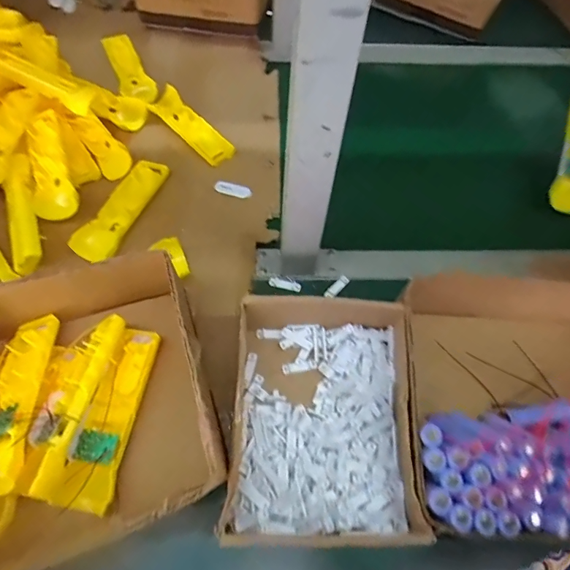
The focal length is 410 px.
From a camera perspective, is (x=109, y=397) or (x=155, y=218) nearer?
(x=109, y=397)

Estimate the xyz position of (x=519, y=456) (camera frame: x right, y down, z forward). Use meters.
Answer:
(0.199, 0.146, 0.347)

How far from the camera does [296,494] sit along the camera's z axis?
360 millimetres

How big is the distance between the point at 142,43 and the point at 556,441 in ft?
2.65

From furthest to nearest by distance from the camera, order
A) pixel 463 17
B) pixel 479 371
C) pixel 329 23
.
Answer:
pixel 463 17
pixel 479 371
pixel 329 23

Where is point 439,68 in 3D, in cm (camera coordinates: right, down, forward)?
(26.3, -36.9, 69.5)

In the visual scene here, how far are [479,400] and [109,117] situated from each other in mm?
599

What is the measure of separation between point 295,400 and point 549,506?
0.24 meters

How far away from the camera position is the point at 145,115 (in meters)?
0.58

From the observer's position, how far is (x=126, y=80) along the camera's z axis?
2.043ft

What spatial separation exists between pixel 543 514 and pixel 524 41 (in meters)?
0.77

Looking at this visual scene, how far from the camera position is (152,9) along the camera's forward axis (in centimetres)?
65.5

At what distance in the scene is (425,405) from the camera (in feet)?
1.41

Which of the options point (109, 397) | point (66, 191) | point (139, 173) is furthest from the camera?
point (139, 173)

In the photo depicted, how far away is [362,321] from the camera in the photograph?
17.14 inches

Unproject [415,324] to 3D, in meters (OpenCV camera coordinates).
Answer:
(0.138, 0.042, 0.431)

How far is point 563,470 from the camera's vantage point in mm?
340

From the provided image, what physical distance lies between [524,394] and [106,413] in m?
0.41

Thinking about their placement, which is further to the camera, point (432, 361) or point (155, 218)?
point (155, 218)

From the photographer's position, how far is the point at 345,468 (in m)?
0.37

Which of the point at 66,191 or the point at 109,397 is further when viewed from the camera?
the point at 66,191

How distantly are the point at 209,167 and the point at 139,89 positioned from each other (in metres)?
0.18

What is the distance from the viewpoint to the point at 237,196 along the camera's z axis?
543mm
